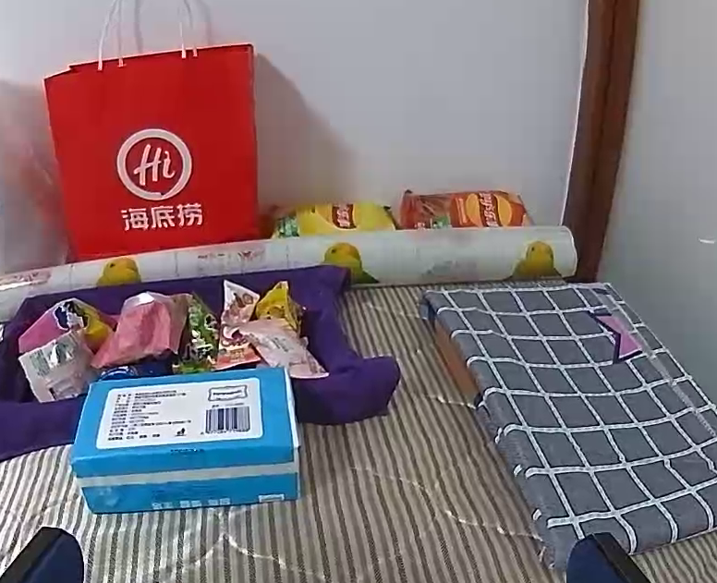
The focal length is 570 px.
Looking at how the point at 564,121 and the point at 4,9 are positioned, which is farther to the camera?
the point at 564,121

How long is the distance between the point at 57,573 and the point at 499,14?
779mm

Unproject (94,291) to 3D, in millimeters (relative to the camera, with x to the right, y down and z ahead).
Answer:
(-288, -6, 578)

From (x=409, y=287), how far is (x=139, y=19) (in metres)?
0.47

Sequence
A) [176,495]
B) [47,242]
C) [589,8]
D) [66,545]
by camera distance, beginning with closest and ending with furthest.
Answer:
[66,545] < [176,495] < [47,242] < [589,8]

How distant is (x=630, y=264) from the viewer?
75.0 centimetres

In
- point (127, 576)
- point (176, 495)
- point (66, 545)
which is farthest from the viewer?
point (176, 495)

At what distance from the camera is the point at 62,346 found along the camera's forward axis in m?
0.45

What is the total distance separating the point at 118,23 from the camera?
1.985ft

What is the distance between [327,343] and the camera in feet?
1.66

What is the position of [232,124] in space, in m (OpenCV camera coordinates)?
(-0.133, -0.184, 0.591)

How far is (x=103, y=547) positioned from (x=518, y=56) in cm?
74.6

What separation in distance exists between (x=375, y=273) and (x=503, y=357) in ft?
0.69

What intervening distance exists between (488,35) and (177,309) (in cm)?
53.6

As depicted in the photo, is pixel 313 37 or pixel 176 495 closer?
pixel 176 495

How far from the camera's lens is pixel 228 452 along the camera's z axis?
0.35 metres

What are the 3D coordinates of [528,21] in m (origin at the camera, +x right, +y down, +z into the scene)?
(0.235, -0.375, 0.697)

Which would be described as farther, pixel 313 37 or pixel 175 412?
pixel 313 37

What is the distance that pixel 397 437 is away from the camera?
446 mm

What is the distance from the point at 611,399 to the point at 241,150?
1.483 feet

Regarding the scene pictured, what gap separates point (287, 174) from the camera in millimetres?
750

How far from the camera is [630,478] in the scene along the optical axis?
1.237ft

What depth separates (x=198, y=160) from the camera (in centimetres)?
60.0
